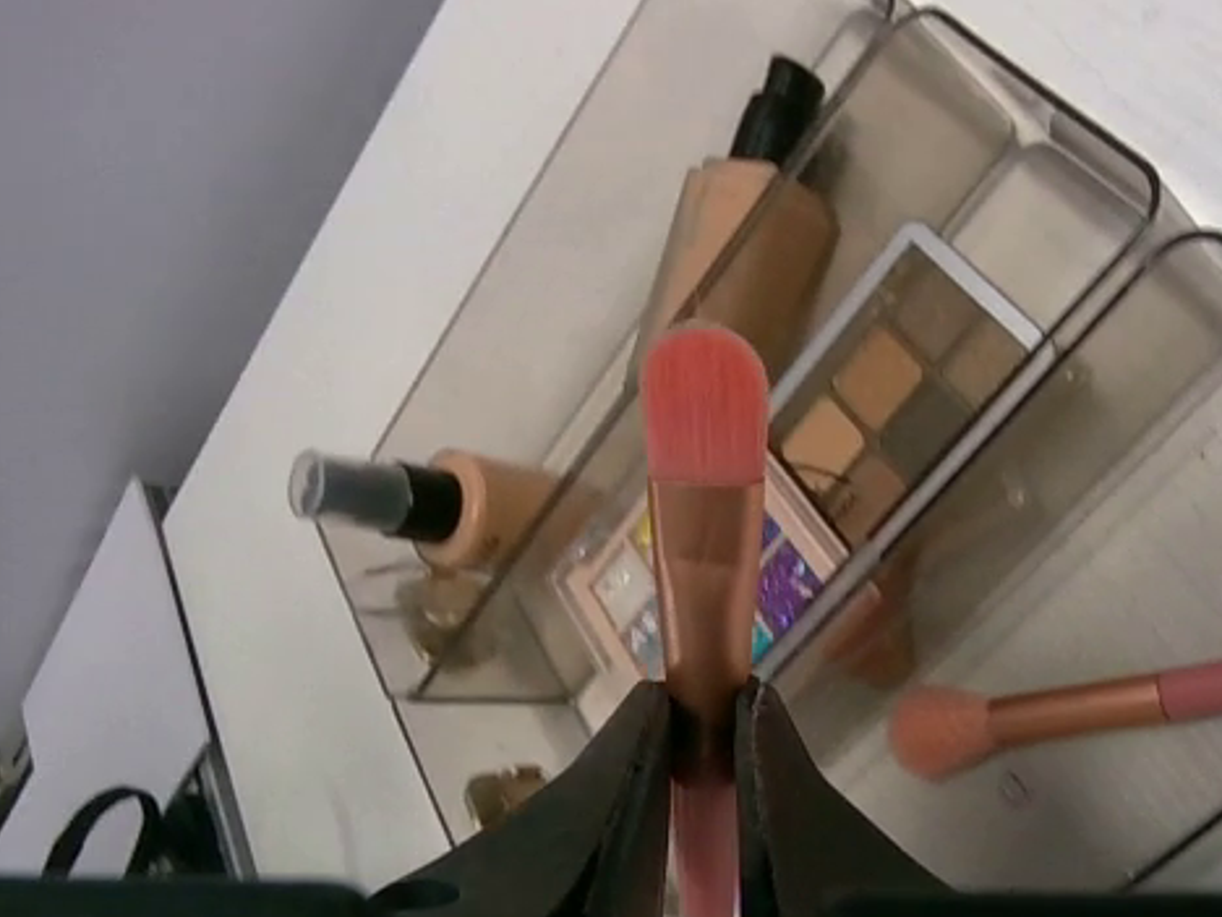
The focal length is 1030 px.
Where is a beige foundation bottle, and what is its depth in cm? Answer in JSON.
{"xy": [761, 299], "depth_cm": 26.7}
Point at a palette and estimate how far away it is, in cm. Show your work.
Pixel: (923, 343)
Opposite edges: (802, 481), (982, 274)
Size in pixels = sqrt((982 - 802)^2 + (481 - 274)^2) = 274 px
Real size ≈ 6.2 cm
Distance = focal length * real size / size in pixels = 1030 * 6.2 / 274 = 23.3 cm
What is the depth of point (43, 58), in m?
0.426
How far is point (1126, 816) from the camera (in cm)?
22.6
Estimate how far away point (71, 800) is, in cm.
62.2
